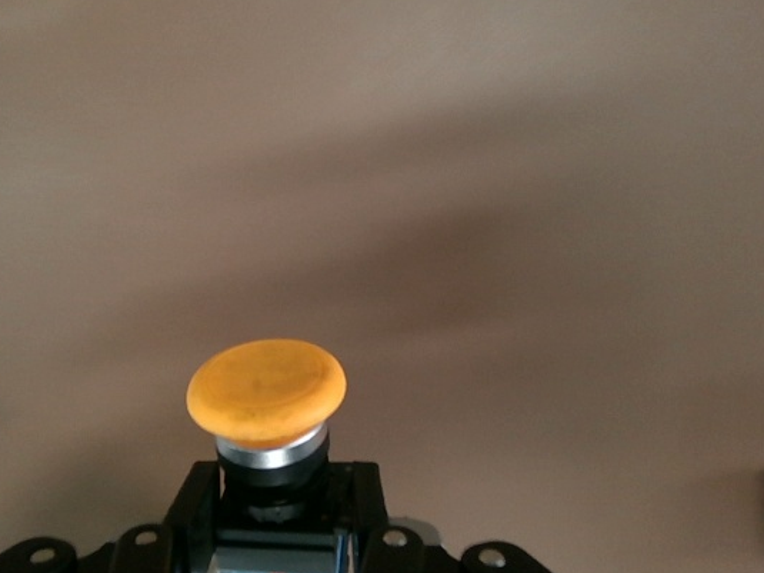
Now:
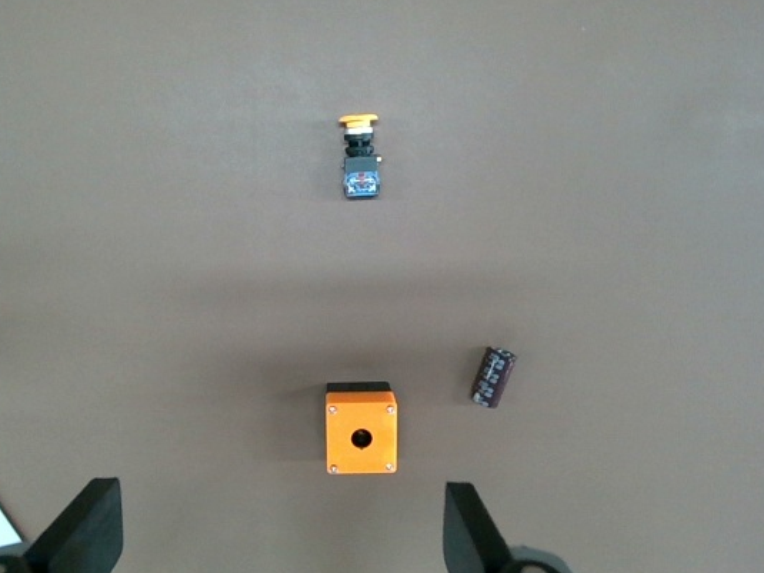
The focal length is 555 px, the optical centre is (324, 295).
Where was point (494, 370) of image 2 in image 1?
out of view
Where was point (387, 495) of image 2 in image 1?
out of view
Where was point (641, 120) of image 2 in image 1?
out of view
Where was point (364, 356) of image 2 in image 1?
out of view
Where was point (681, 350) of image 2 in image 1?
out of view
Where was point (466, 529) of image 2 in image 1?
on the gripper
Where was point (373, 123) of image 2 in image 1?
out of view
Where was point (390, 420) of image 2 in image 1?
out of view
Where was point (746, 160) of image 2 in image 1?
out of view
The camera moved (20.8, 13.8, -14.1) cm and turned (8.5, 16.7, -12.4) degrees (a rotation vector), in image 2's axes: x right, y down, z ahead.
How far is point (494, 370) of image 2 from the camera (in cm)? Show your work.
Same point in image 1: out of view, so can't triangulate
Depth by eye ≈ 59.5 cm
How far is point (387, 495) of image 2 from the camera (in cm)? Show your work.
Same point in image 1: out of view, so can't triangulate
Depth by eye ≈ 64.9 cm
